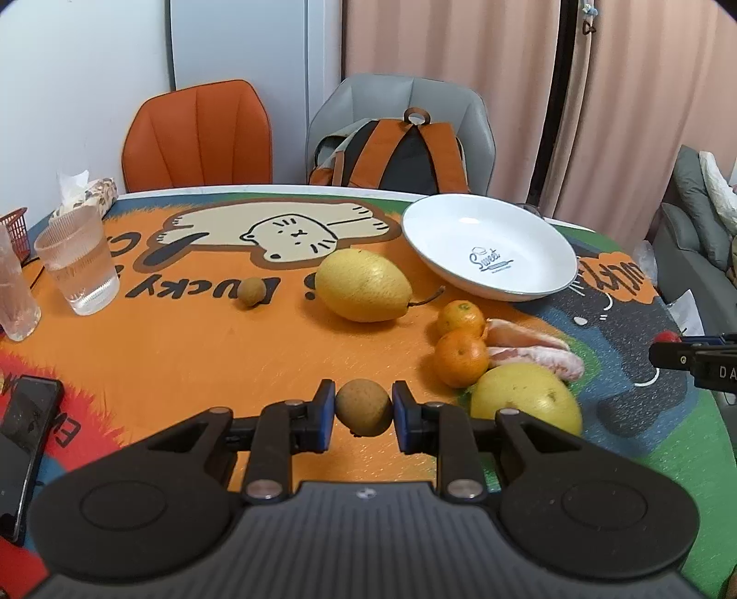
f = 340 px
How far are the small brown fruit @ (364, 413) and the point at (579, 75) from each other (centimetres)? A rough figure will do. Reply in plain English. About 170 centimeters, straight-line.
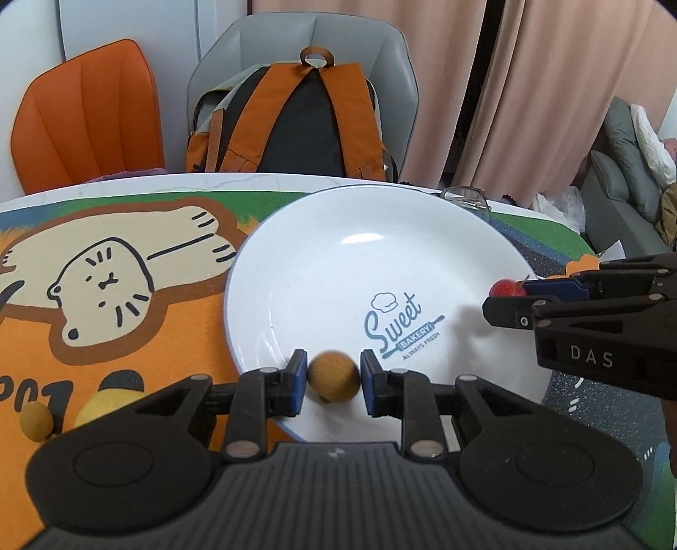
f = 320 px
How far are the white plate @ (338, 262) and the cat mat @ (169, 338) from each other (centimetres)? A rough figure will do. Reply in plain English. About 13 centimeters, straight-line.
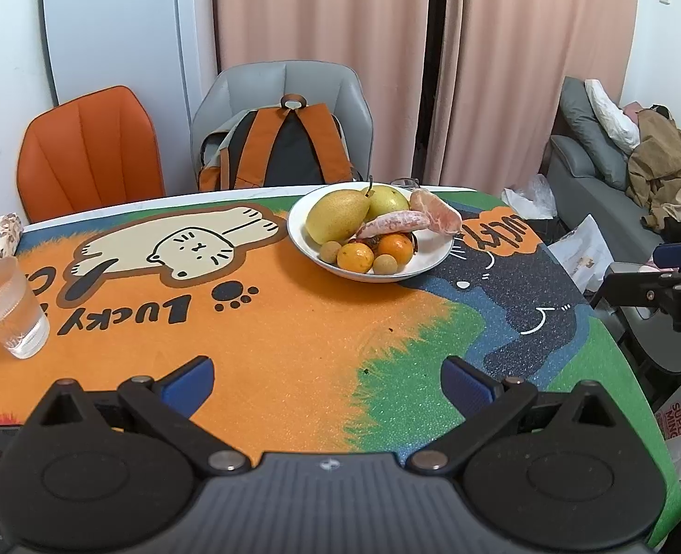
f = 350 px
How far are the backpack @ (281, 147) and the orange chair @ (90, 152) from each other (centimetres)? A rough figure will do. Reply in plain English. About 65 centimeters, straight-line.
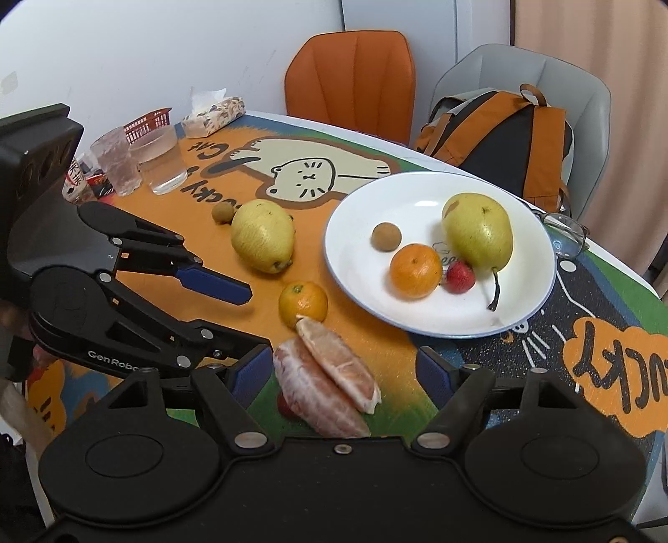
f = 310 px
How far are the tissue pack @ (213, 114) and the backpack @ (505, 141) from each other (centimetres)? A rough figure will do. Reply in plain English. About 64 centimeters, straight-line.
